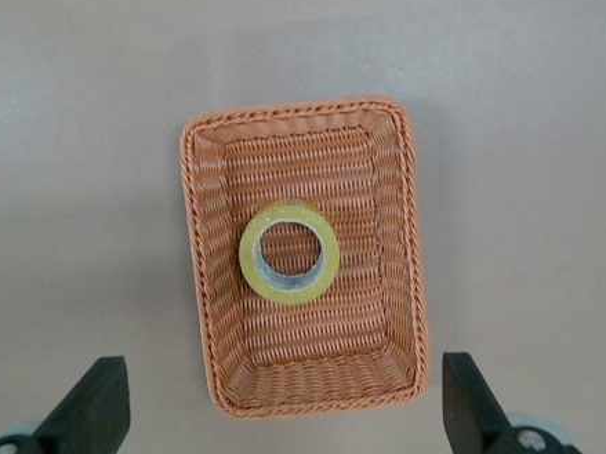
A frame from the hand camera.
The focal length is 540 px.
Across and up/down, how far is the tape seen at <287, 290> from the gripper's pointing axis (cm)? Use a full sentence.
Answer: Move the gripper 2.2 centimetres to the left and 12.4 centimetres down.
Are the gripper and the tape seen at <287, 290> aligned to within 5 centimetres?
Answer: no
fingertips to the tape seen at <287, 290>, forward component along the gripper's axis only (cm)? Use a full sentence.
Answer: The approach-axis offset between the TCP and the tape seen at <287, 290> is 41.7 centimetres.
